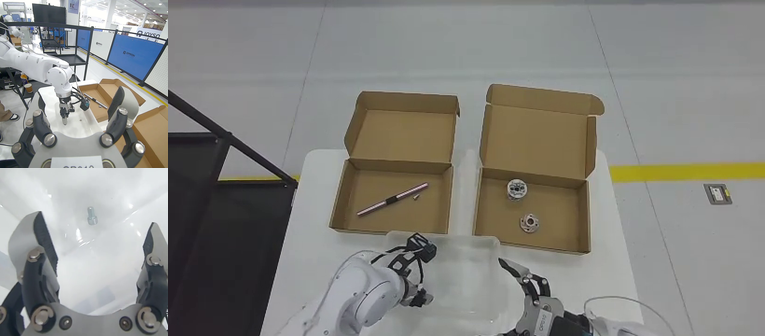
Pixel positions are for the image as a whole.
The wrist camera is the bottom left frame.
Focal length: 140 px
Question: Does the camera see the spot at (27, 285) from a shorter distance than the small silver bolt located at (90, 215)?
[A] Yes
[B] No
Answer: [A]

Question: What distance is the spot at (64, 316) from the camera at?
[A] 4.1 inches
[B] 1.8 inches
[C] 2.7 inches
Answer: [C]

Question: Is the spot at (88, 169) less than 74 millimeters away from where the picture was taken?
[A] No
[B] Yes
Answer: [A]

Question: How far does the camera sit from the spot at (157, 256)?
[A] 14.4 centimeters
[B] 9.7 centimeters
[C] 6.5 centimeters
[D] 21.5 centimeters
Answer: [B]

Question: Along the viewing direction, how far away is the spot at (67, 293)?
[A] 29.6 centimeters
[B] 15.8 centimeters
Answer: [A]

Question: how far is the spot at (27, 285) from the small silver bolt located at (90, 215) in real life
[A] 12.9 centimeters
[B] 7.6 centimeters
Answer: [A]

